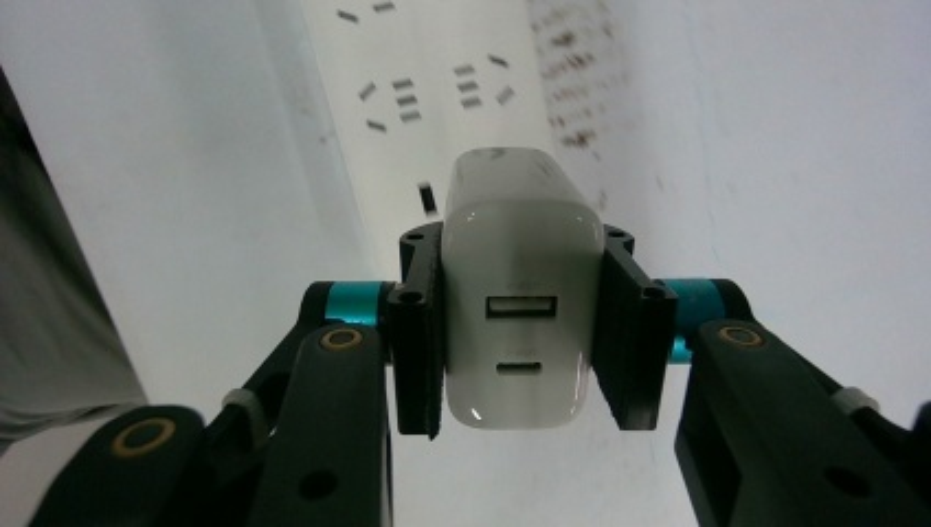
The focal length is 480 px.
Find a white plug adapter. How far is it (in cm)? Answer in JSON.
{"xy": [521, 251], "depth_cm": 9.0}
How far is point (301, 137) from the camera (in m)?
0.22
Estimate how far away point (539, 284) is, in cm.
9.2
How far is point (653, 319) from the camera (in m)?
0.08
